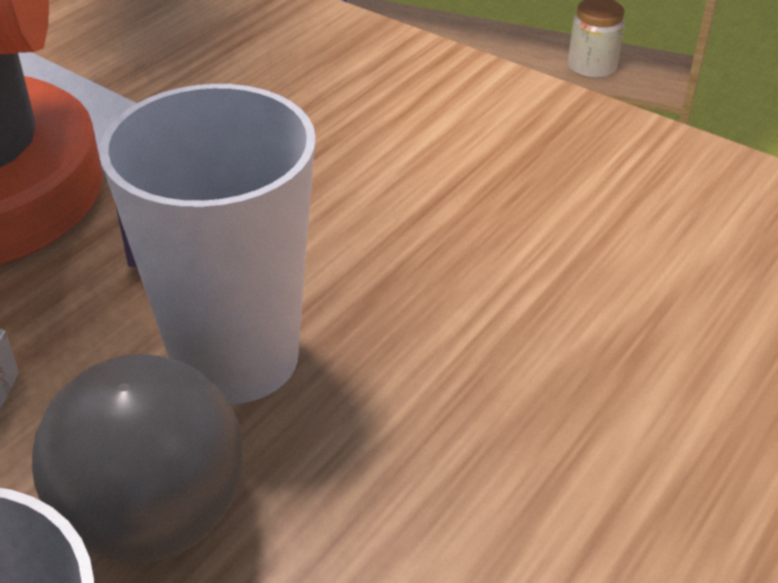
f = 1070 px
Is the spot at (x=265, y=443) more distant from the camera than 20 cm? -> Yes.
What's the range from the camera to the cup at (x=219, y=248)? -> 37.5 cm.
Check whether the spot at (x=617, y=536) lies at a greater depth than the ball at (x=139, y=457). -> Yes.
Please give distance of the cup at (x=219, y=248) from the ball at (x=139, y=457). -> 7.8 cm.
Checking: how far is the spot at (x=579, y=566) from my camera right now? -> 38.8 cm.
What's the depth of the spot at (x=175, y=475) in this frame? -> 34.6 cm.
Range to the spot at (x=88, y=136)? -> 52.7 cm.
